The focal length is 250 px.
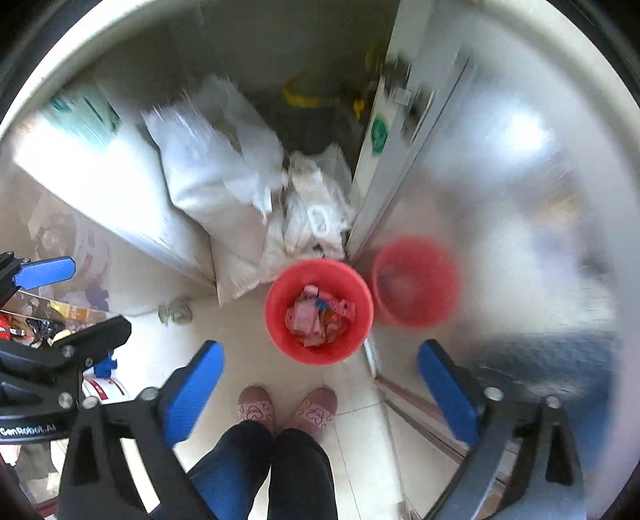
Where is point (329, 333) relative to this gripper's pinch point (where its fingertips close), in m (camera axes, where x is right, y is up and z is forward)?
(0.018, -0.118, 0.489)

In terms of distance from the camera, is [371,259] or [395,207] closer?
[395,207]

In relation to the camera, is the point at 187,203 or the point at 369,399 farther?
the point at 369,399

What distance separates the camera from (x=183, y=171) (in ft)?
0.94

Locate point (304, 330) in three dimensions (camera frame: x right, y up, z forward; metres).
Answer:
(-0.046, -0.142, 0.600)

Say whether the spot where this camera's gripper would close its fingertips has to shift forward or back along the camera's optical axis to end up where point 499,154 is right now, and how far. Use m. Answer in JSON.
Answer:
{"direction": "back", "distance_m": 0.025}

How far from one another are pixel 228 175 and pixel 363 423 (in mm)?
733

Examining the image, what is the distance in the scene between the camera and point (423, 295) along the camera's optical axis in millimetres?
281

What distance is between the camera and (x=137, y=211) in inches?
10.30

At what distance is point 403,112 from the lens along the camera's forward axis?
7.05 inches

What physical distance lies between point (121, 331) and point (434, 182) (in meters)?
0.25

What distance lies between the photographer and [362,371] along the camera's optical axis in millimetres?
673

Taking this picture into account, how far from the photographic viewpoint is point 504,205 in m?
0.12

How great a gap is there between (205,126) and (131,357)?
2.704 feet

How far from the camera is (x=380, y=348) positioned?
57.1cm

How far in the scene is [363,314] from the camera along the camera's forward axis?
51.4 cm

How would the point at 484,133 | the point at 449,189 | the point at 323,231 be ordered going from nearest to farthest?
the point at 484,133
the point at 449,189
the point at 323,231

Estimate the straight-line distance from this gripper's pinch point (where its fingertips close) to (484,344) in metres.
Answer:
0.15

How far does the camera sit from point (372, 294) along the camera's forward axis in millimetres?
499

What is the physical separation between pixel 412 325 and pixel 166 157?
0.45 metres

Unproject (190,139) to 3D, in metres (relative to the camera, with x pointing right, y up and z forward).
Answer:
(-0.182, 0.185, 0.264)

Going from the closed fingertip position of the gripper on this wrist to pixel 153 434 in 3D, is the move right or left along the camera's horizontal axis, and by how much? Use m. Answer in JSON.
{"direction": "left", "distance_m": 0.051}

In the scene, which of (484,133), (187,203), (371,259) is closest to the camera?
(484,133)

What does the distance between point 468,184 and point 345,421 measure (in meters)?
0.71

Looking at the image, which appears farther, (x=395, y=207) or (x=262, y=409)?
(x=262, y=409)

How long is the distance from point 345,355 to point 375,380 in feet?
0.72

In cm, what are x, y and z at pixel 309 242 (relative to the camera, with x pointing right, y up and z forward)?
(-3.1, 7.4, 58.4)
